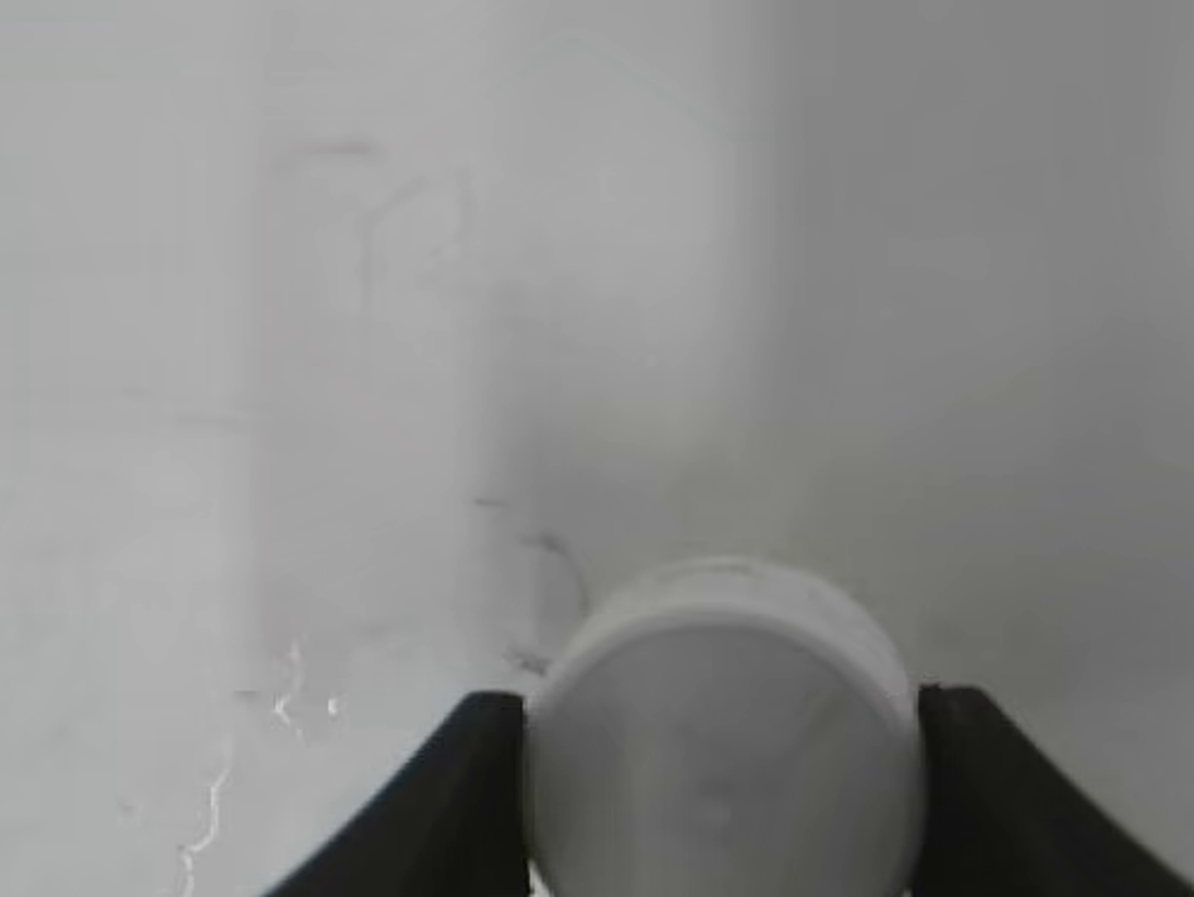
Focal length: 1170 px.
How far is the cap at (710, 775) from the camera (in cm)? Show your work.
Physical span ≈ 3.7 cm
Endpoints: (523, 775), (921, 775)
Span in pixels = 921 - 523 = 398 px
Depth = focal length · physical span / span in pixels = 1170 · 3.7 / 398 = 10.9 cm
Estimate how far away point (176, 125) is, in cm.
13.0
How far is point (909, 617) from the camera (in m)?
0.132
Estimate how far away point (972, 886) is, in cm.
9.9
